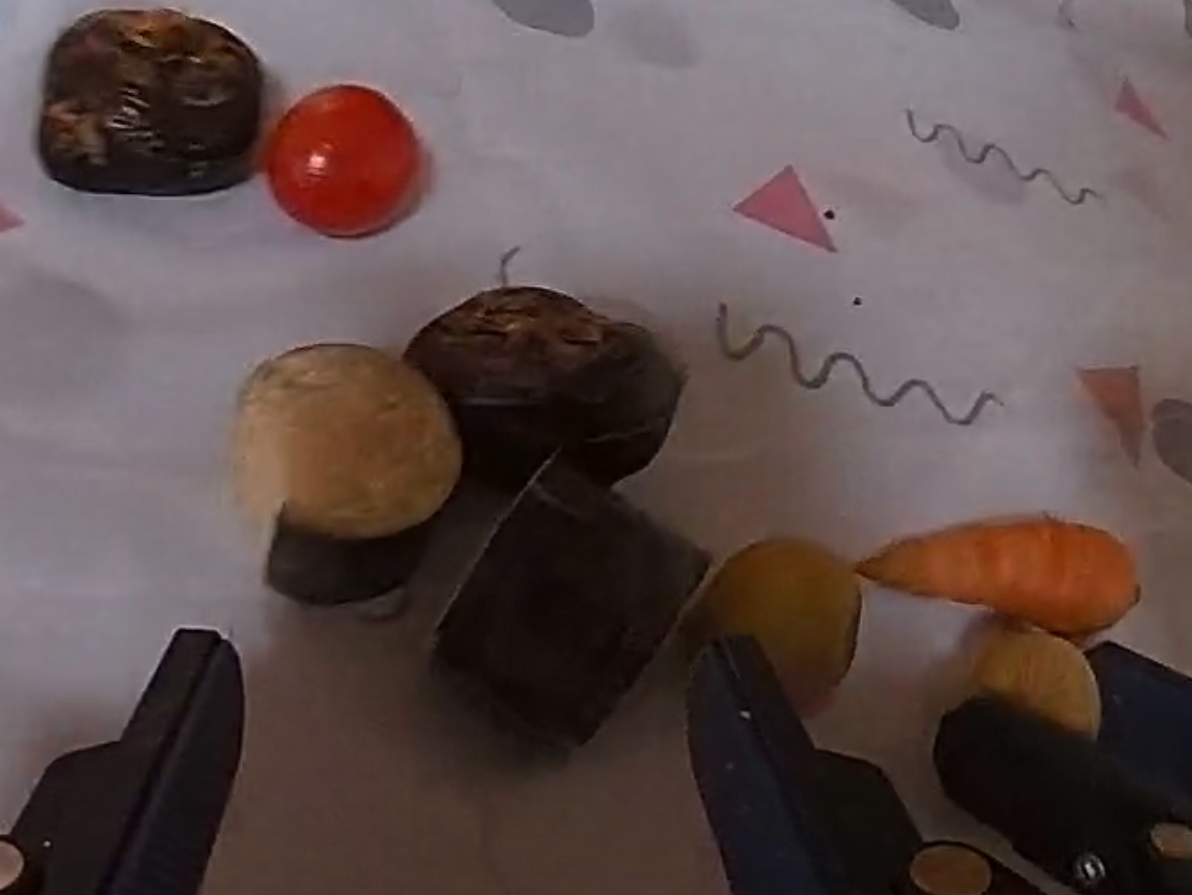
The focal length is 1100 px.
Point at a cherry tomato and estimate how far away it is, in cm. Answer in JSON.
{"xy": [346, 148], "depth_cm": 19.6}
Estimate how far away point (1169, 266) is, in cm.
26.5
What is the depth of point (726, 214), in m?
0.24
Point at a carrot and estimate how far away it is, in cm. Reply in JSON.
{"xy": [1059, 574], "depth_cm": 16.9}
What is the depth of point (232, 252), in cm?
19.8
